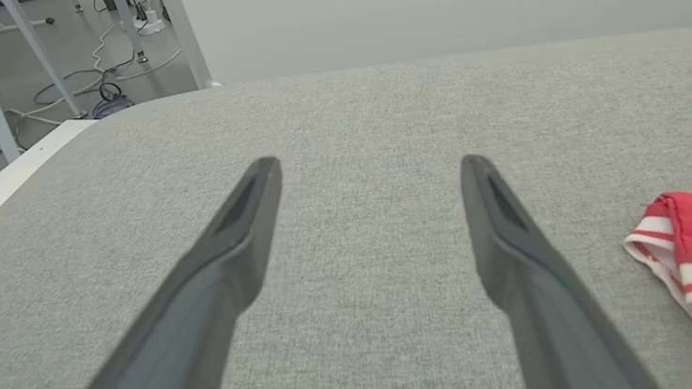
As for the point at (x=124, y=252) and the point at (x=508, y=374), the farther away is the point at (x=124, y=252).
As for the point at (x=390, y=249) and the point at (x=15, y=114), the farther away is the point at (x=15, y=114).
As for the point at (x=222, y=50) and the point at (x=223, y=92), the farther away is the point at (x=222, y=50).
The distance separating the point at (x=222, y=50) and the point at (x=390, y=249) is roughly 564 mm.
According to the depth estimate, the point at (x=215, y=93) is 450 mm from the camera.
